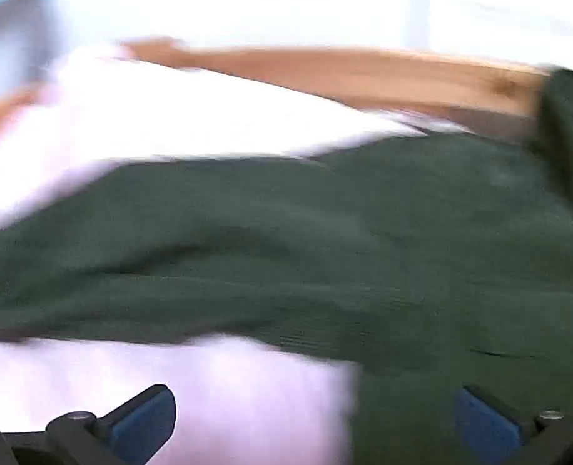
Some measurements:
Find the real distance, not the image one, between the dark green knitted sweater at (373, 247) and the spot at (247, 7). 36.4 cm.
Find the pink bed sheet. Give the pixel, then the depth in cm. (217, 397), 24.7 cm
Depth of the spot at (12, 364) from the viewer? 22.1 cm.
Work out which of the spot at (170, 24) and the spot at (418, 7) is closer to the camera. The spot at (418, 7).
